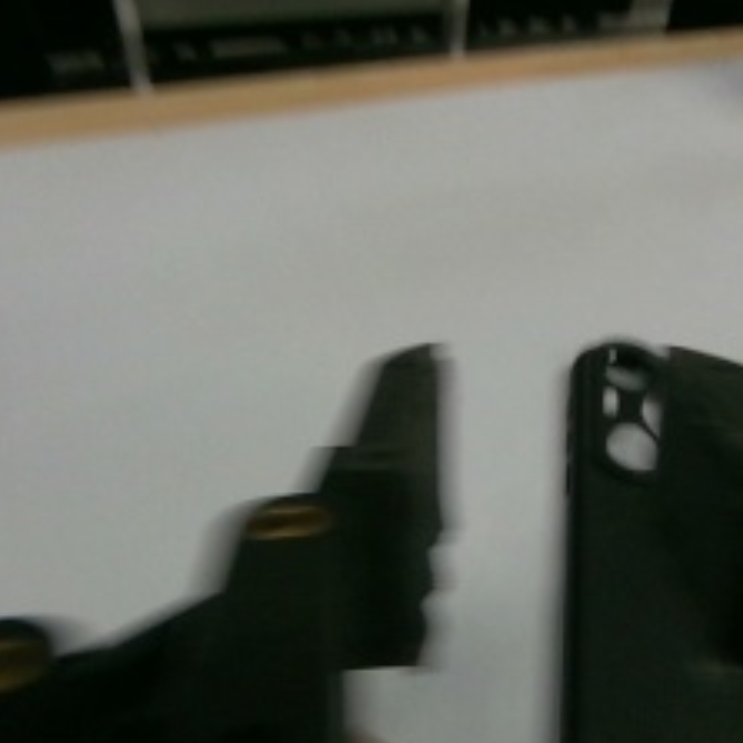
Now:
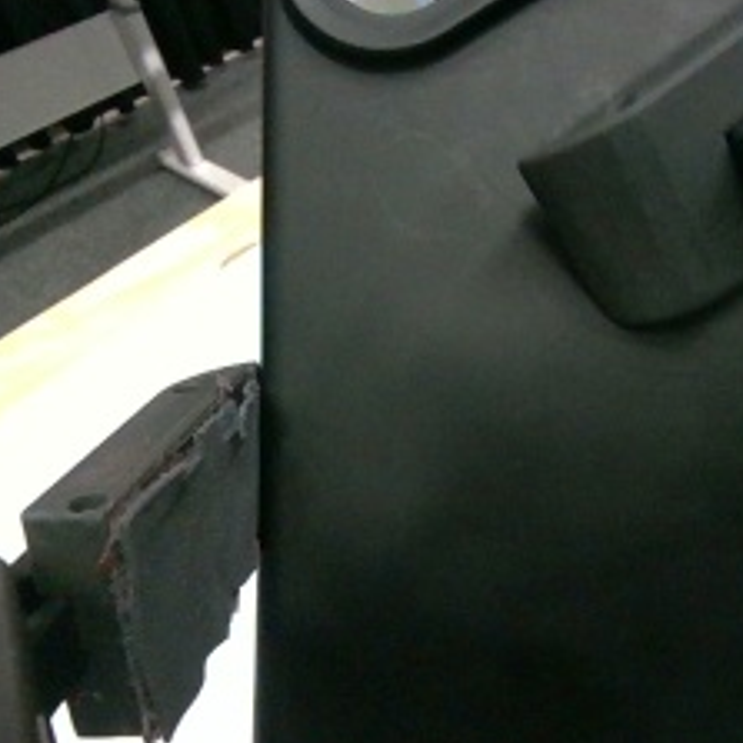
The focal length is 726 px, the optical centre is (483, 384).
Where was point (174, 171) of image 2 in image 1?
hidden
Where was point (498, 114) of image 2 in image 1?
out of view
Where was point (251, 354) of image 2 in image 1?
[680, 121]
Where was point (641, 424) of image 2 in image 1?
out of view
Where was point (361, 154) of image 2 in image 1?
out of view
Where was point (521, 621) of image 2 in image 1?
out of view
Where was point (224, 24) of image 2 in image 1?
out of view
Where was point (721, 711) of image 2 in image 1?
out of view
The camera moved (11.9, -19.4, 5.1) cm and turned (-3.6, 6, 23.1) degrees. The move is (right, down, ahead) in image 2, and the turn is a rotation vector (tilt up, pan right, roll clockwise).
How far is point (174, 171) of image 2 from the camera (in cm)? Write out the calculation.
In image 1: hidden, so can't triangulate
Depth by eye ≈ 182.0 cm
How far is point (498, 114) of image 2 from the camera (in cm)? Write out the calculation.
In image 1: out of view, so can't triangulate
Depth by eye ≈ 8.3 cm
